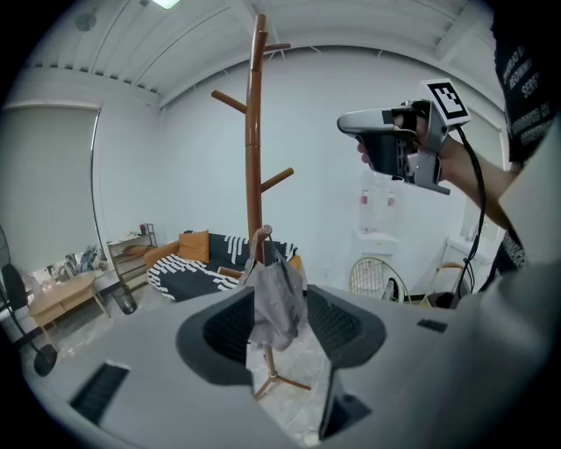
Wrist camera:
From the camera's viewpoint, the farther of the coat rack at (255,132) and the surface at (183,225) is the surface at (183,225).
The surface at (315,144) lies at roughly 1.06 metres from the camera.
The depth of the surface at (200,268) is 1.22 metres.
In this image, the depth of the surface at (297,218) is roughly 1.22 metres.
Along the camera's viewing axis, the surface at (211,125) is 1.27 metres out.
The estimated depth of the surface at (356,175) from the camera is 1.02 metres.
